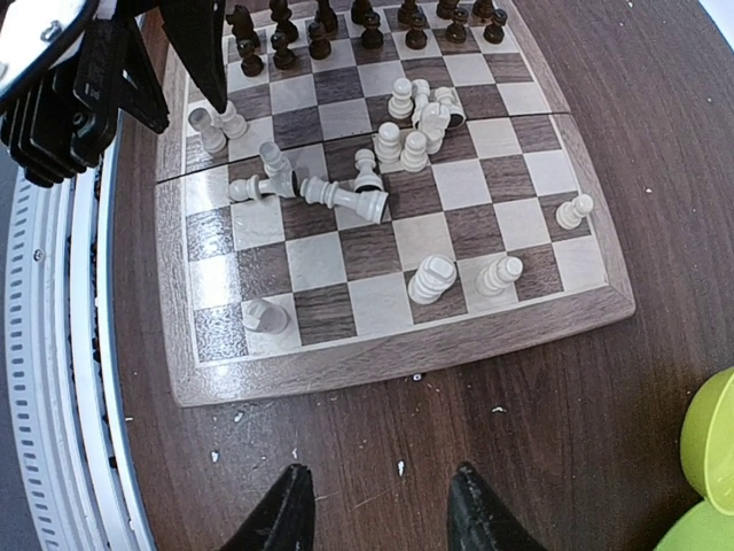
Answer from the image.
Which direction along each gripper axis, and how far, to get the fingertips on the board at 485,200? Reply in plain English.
Move 2.5 in right, 1.5 in up and 6.2 in forward.
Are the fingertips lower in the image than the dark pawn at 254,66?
Yes.
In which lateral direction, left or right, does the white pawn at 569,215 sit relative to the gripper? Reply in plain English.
Going by the photo, right.
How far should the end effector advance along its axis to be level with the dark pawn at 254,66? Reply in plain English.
Around 8.3 in forward.
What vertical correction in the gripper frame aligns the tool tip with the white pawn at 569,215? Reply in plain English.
You'd move 1.4 in up.
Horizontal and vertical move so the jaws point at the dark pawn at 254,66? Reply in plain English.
Correction is 3.3 in left and 4.9 in up.
